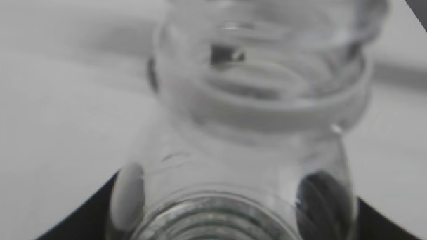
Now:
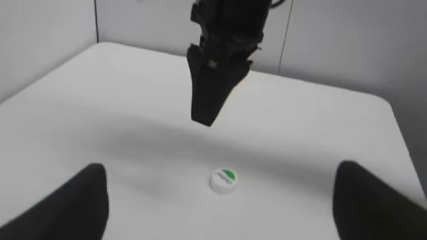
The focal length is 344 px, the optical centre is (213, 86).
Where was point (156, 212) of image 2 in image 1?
[138, 100]
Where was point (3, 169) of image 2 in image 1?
out of view
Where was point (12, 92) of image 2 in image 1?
out of view
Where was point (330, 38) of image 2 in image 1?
out of view
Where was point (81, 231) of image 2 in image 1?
on the gripper
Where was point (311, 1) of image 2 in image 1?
out of view
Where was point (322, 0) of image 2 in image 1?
out of view
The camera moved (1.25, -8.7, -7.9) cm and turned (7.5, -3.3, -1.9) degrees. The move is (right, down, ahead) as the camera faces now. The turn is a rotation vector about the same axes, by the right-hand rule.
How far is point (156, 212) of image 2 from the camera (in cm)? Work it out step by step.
In image 1: (138, 100)
Lens distortion: small
With the camera's turn undone = (138, 100) rotated by (-7.5, 3.3, 1.9) degrees = (157, 143)
Parallax in y = 143 - 212 = -69 px
Pixels from centre = 143 - 86 = 57 px
Depth = (focal length · move down - pixels from centre · move ahead) / parallax = (344 · (-8.7) - 57 · (-7.9)) / (-69) = (-2992.8 - (-450.3)) / (-69) = -2542.5 / (-69) = 36.8 cm
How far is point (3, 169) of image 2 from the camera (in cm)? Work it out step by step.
In image 1: out of view, so can't triangulate
Estimated depth ≈ 39.6 cm
